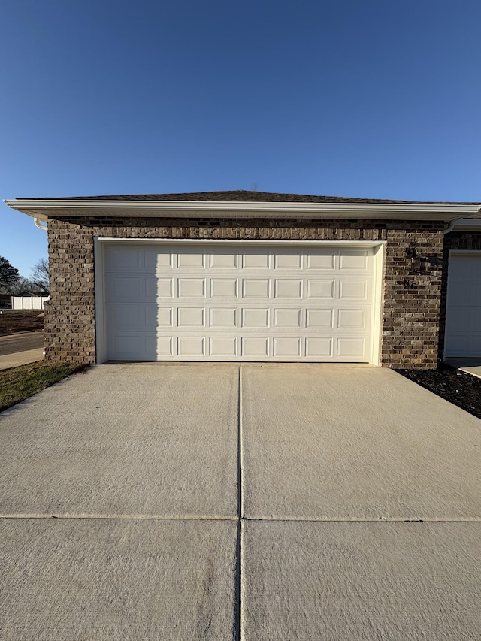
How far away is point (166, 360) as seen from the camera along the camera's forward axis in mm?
6840

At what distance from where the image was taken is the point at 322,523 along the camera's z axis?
2.21 metres

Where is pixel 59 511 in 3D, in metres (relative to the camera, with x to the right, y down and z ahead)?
(-1.24, 1.31, 2.28)

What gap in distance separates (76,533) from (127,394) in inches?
110

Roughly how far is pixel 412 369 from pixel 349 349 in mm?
1237

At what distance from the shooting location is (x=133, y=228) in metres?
6.42

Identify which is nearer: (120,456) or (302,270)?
(120,456)

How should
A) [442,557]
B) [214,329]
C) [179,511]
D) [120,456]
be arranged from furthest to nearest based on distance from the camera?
[214,329]
[120,456]
[179,511]
[442,557]

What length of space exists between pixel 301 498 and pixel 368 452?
1060 mm

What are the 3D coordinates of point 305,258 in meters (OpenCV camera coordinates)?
(1.30, -1.23, 6.65)

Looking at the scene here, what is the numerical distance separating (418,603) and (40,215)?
7791mm

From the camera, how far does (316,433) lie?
3.56 m

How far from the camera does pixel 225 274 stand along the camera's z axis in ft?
21.9

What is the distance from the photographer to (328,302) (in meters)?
6.71

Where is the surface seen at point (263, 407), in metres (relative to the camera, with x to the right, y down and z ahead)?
(0.30, 1.13, 4.32)

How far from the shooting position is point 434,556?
1.95 meters

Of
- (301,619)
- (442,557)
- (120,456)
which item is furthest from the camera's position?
(120,456)

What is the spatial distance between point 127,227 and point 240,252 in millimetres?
2233

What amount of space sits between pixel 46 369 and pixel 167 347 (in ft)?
7.27

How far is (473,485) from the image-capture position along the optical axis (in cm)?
266

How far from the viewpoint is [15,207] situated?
19.9 ft

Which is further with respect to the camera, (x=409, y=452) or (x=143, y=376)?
(x=143, y=376)

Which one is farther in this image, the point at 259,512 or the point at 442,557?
the point at 259,512
